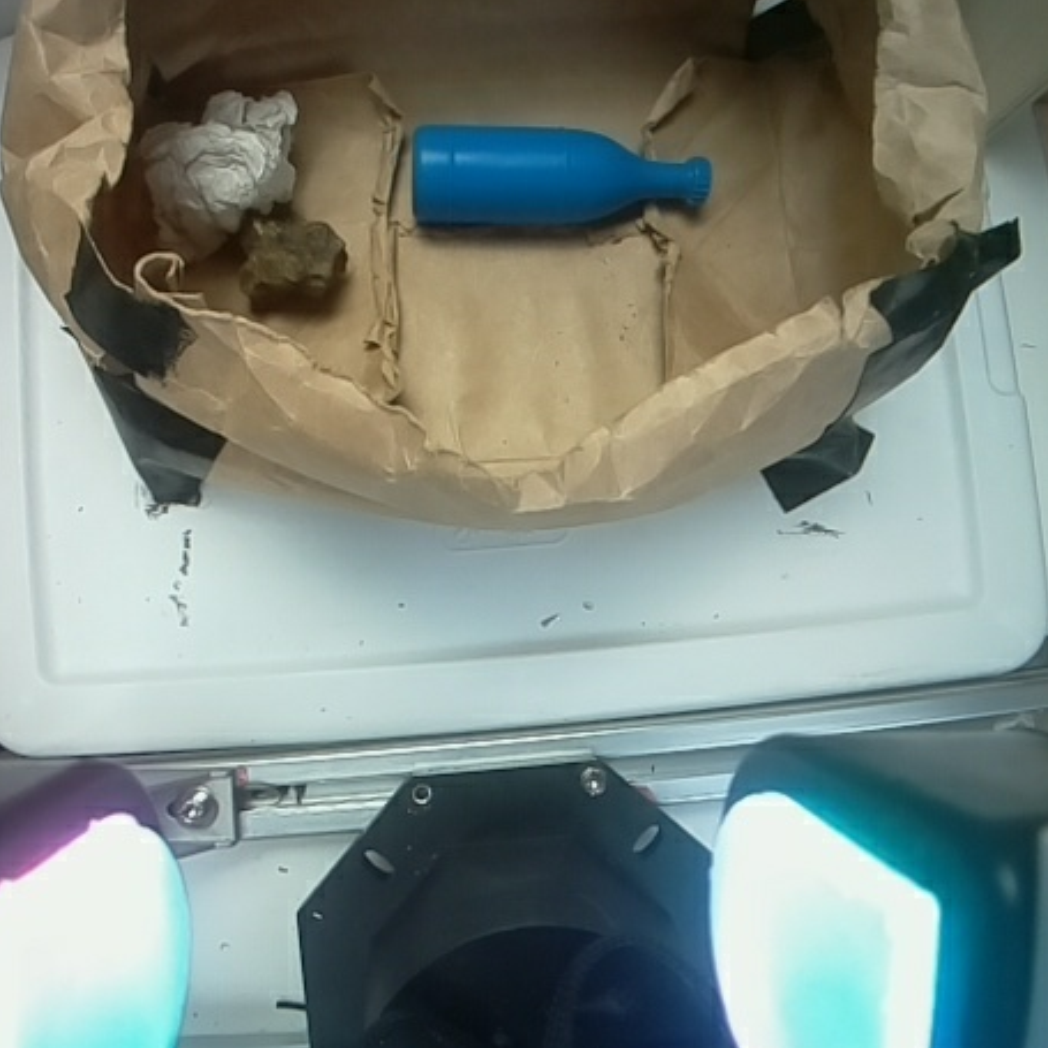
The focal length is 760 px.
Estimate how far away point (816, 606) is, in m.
0.27
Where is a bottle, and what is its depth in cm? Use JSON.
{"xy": [558, 176], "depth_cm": 26.6}
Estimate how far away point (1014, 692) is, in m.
0.27
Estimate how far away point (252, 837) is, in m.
0.27
